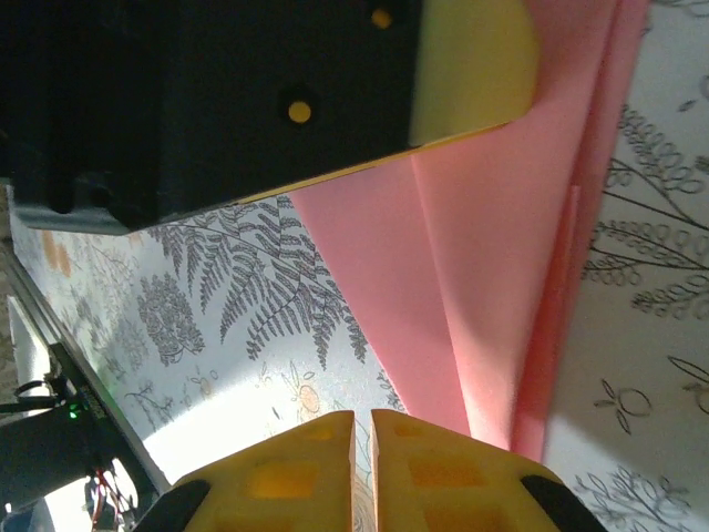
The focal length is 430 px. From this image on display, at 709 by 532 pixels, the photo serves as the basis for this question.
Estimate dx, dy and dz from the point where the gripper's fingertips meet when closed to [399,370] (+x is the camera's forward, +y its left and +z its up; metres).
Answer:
(0.034, -0.011, 0.005)

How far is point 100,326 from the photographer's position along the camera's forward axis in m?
0.317

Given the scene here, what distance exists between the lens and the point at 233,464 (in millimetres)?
68

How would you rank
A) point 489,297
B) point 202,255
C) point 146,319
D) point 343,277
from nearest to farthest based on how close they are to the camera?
point 489,297 < point 343,277 < point 202,255 < point 146,319

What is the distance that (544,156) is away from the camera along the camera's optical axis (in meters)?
0.090

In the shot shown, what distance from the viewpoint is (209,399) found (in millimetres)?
215

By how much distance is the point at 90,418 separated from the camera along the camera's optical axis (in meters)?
0.345

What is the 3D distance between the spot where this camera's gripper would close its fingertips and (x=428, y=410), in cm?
3.6

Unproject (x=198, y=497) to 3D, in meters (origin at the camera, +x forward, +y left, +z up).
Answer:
(0.059, 0.022, -0.032)

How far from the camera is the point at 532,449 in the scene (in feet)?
0.337

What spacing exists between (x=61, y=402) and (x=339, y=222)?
375 mm

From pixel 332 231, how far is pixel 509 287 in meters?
0.058

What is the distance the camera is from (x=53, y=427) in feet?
1.081

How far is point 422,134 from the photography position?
0.200 ft

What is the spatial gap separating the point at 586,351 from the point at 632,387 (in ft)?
0.034

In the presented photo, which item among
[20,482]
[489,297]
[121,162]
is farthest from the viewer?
[20,482]

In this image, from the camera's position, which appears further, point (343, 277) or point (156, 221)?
point (343, 277)

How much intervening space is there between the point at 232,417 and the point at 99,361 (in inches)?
7.68

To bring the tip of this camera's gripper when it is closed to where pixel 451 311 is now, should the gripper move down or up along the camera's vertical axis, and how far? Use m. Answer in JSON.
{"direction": "up", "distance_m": 0.024}

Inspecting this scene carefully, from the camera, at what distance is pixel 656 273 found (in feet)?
0.265

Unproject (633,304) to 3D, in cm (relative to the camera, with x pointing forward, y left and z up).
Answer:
(8.4, -5.4, -0.8)

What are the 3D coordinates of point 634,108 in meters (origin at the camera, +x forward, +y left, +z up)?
(0.079, -0.051, 0.029)

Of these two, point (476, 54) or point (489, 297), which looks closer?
point (476, 54)

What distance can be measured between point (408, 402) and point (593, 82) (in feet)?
0.304

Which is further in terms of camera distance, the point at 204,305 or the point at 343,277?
the point at 204,305

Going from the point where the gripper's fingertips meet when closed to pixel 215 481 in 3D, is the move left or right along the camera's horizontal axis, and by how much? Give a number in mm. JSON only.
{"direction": "left", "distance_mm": 22}

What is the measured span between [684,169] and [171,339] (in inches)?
9.15
